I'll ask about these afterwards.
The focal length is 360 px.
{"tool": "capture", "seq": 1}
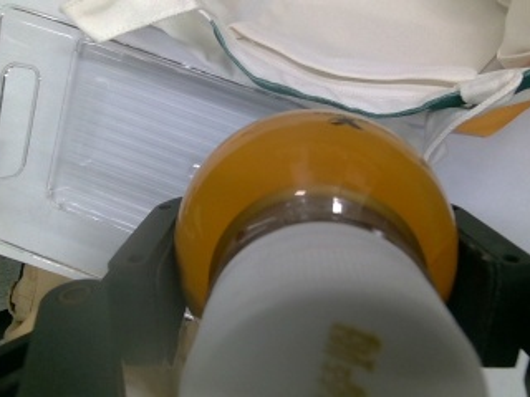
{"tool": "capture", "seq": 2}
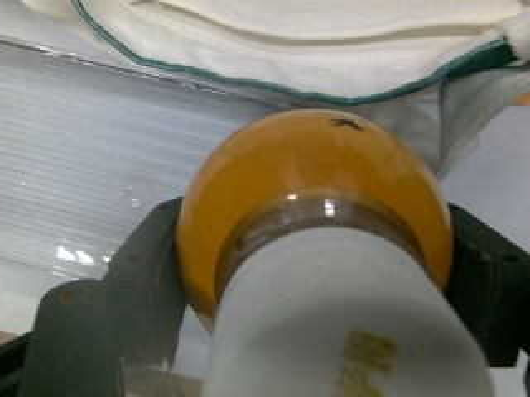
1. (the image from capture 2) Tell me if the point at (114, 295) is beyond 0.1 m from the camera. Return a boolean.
false
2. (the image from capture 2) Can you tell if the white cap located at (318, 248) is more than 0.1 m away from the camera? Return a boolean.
false
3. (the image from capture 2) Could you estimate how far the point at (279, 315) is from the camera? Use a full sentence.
The camera is separated from the point at (279, 315) by 0.052 m.
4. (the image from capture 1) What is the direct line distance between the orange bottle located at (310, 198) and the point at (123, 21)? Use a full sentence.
The straight-line distance between the orange bottle located at (310, 198) and the point at (123, 21) is 0.167 m.
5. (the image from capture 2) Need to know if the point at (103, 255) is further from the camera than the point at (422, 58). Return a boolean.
true
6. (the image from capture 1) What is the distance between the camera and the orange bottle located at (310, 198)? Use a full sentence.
From the lens, the orange bottle located at (310, 198) is about 0.072 m away.
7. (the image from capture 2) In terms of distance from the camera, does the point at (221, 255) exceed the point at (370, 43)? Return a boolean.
false
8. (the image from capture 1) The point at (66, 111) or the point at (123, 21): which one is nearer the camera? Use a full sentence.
Between the point at (66, 111) and the point at (123, 21), the one that comes first in depth is the point at (123, 21).
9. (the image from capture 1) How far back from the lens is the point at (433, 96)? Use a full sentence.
Measured from the camera, the point at (433, 96) is 0.169 m away.
